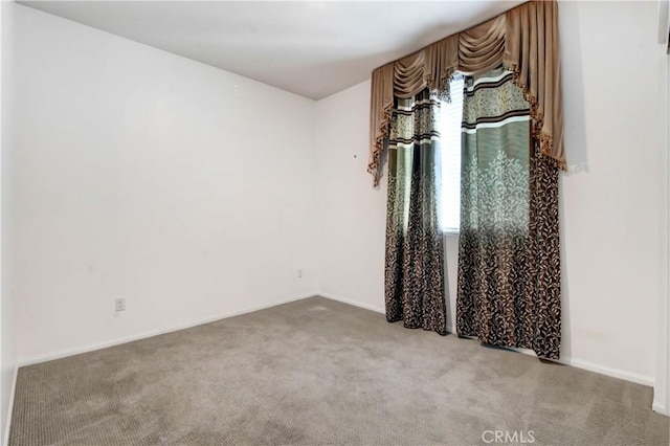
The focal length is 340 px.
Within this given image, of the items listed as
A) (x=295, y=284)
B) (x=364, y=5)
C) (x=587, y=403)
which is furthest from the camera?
(x=295, y=284)

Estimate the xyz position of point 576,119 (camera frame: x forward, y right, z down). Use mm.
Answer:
(2279, 1637, -699)

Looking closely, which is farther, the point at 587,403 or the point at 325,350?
the point at 325,350

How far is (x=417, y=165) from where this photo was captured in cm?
312

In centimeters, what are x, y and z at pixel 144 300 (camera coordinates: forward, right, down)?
(291, -164, 68)

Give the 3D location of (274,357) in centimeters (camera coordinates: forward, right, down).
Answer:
(246, -44, 99)

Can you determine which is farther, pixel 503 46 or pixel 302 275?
pixel 302 275

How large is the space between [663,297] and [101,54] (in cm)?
410

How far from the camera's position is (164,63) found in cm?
303

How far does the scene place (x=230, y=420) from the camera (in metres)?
1.71

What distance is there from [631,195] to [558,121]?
63cm

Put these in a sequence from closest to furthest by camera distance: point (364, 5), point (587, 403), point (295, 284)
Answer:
point (587, 403) < point (364, 5) < point (295, 284)

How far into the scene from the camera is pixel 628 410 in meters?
1.78

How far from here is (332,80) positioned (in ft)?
12.0

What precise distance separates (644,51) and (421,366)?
2.41 metres

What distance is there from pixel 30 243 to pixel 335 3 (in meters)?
2.73

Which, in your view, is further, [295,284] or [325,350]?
[295,284]

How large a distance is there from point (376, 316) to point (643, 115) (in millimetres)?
2573

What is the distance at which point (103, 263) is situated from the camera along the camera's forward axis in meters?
2.69

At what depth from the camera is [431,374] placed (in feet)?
7.21

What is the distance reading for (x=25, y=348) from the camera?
2.34 meters

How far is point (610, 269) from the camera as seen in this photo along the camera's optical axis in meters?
2.16

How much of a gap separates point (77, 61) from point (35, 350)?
2.15 metres
